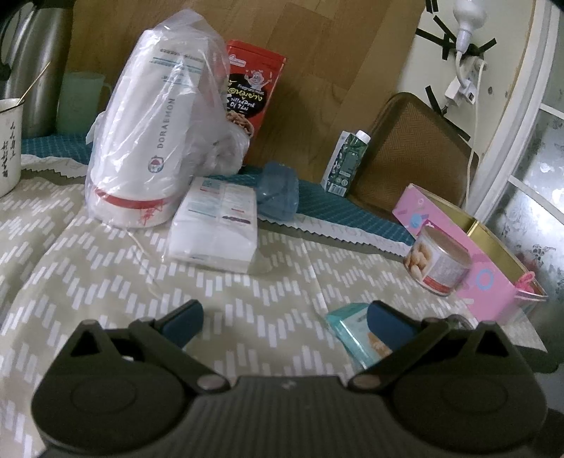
<question>Work out how far the spot at [356, 122] is from the camera's viewpoint. Tell me briefly.</question>
<answer>Roughly 19.0 in from the viewpoint.</answer>
<question>How far into the scene is the spot at [426, 138], counting from the camera? Tell me briefly.</question>
<answer>Estimated at 20.2 in.</answer>
<question>Estimate the distance between the camera and the worktop at pixel [106, 268]. Answer in a sentence.</question>
<answer>I'd estimate 5.7 in.</answer>
<question>Let me check the distance from the spot at [189, 292] to the worktop at pixel [106, 268]. Answer in a sentence.</question>
<answer>That's roughly 2.4 in.</answer>
<question>Are the camera and the spot at [212, 223] separated by more than 10 in? Return a boolean.</question>
<answer>False</answer>
<question>Which sits in front relative to the camera, the spot at [189, 292] or the spot at [255, 85]? Answer in a sentence.</question>
<answer>That would be the spot at [189, 292].</answer>
